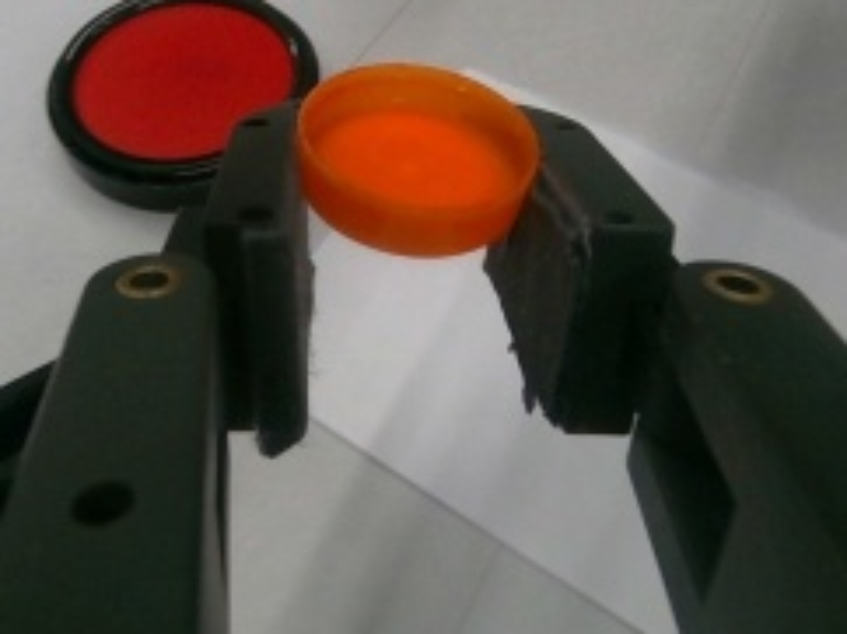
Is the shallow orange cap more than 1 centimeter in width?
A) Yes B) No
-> A)
